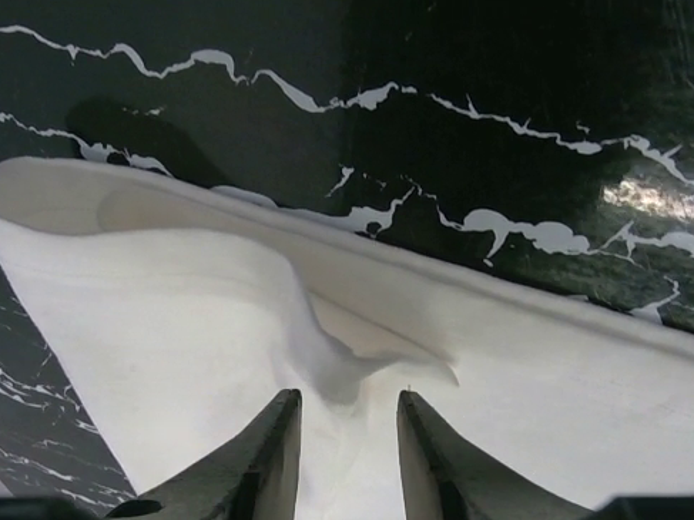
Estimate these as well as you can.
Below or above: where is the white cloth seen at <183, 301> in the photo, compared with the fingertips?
Above.
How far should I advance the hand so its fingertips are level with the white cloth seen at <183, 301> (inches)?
Roughly 1.4 in.
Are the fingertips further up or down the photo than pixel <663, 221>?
Down.
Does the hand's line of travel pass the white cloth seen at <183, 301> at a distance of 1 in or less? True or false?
False.
